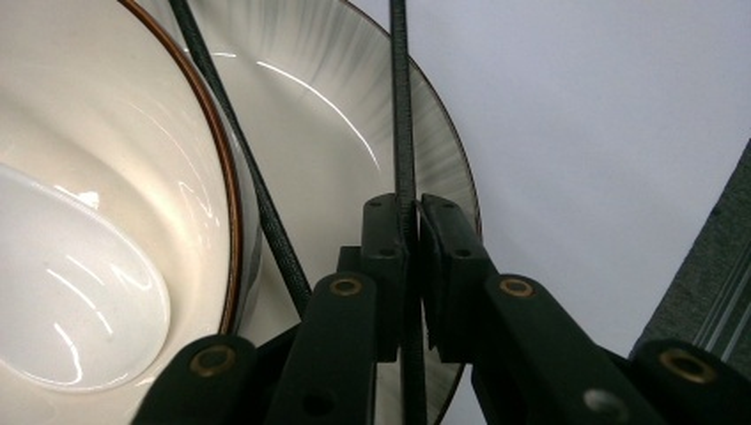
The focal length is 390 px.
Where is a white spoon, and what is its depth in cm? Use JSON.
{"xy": [84, 300], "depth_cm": 9.8}
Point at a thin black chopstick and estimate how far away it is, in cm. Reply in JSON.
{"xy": [293, 275], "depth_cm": 12.3}
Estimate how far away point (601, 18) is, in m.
0.16
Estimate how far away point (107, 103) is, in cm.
10.1
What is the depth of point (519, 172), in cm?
14.8
